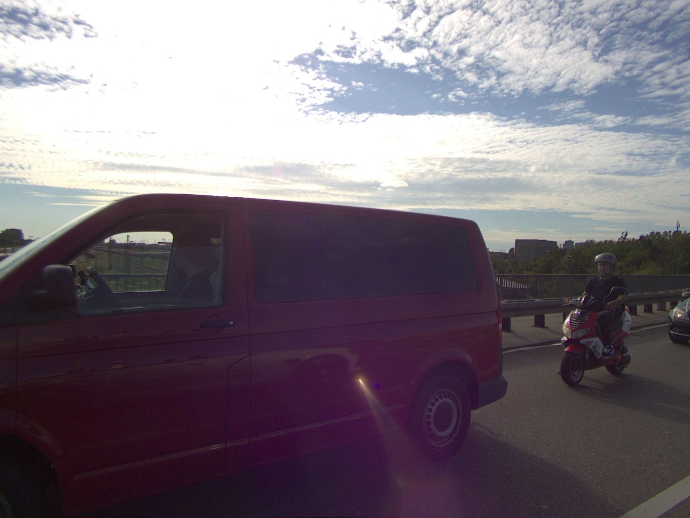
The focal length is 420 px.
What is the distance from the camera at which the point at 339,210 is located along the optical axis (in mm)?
3052

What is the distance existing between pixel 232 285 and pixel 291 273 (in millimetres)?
2034

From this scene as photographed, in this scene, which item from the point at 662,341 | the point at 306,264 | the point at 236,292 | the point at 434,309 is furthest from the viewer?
the point at 662,341

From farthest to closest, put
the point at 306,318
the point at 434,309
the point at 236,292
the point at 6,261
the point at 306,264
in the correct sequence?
the point at 306,264 → the point at 434,309 → the point at 306,318 → the point at 236,292 → the point at 6,261

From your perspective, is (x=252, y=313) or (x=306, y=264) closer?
(x=252, y=313)

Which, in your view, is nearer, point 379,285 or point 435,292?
point 379,285

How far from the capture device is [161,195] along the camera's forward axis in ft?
7.85

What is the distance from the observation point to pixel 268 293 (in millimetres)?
2515

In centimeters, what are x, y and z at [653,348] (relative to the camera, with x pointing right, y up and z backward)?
(578, -161, -827)

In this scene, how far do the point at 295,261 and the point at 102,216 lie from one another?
8.16 ft

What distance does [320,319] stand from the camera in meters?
2.75

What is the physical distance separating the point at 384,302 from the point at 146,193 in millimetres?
1705

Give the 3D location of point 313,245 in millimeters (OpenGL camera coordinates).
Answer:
(-353, 143, -4684)

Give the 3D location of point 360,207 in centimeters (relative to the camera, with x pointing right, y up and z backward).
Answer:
(11, 37, -319)

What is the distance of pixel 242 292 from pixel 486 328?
2.25 m

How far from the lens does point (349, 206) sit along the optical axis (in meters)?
3.11

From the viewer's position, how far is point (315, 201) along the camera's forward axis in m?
3.05

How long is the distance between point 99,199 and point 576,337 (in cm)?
573

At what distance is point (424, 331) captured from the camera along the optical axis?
10.7 ft

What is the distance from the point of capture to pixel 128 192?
7.71 ft

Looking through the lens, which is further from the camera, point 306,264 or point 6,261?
point 306,264

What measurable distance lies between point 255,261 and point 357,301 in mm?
823

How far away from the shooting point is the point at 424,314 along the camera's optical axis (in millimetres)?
3305
